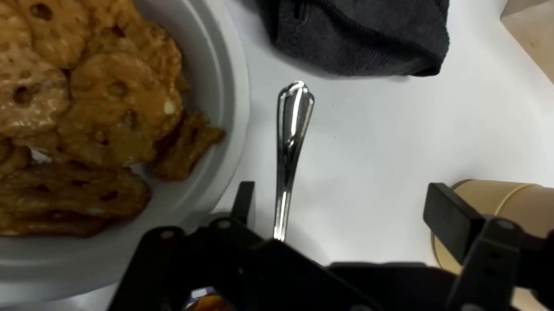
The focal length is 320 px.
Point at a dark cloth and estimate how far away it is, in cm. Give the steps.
Location: (356, 37)
Endpoints: (270, 38), (448, 38)
Span in the image = 448 - 270 = 178 px
Actual span ≈ 11.6 cm
Depth = focal length * actual span / span in the image = 320 * 11.6 / 178 = 20.9 cm
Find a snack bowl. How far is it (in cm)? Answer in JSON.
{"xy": [56, 267], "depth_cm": 11.9}
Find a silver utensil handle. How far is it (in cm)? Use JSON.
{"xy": [295, 103], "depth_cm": 15.1}
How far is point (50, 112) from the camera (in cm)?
13.5
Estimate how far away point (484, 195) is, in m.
0.244
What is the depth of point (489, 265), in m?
0.087
